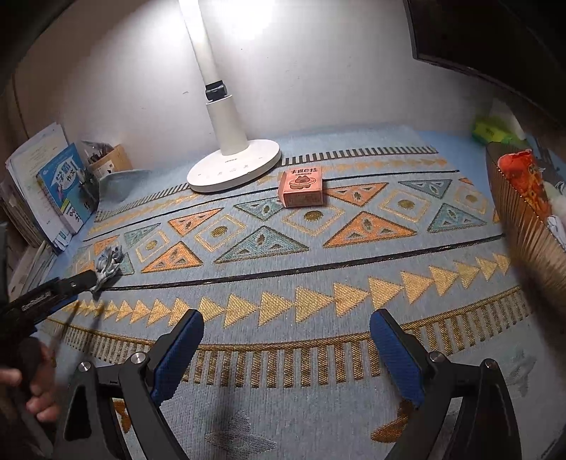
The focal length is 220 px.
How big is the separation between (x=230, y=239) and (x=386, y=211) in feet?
0.51

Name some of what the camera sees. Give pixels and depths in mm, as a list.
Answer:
- desk lamp (226, 142): 313 mm

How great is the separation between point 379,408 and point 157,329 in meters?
0.17

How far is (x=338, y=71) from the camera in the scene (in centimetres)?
27.4

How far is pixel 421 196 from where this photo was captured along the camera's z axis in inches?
7.78

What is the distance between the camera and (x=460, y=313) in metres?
0.11

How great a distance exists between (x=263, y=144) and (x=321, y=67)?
178 mm

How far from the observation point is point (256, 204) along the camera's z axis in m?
0.24

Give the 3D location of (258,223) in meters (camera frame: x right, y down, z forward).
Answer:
(-0.027, -0.028, 0.216)

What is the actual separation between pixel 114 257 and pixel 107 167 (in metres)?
0.26

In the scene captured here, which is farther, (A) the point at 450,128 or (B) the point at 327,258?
(A) the point at 450,128

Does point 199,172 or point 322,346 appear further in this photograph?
point 199,172

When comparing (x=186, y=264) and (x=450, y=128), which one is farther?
(x=450, y=128)

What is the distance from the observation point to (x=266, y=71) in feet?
0.92

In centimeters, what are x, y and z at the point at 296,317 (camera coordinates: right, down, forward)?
(0.7, 4.4, 14.1)

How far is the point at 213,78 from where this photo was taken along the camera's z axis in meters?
0.24

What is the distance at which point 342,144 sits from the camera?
0.31m

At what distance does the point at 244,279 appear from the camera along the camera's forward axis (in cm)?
17.1
